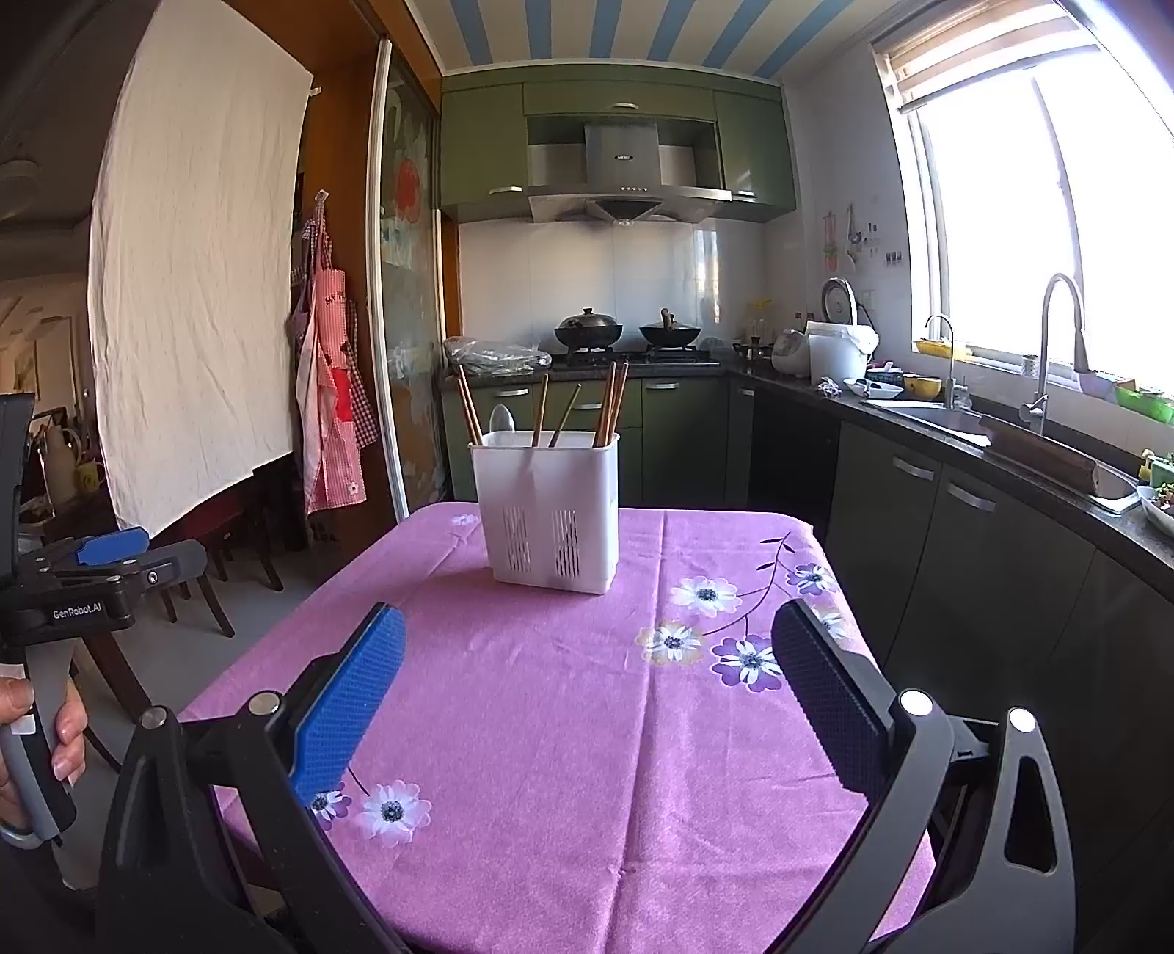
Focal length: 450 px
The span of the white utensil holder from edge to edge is 14.2 centimetres.
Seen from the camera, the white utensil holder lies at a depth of 43.8 centimetres.
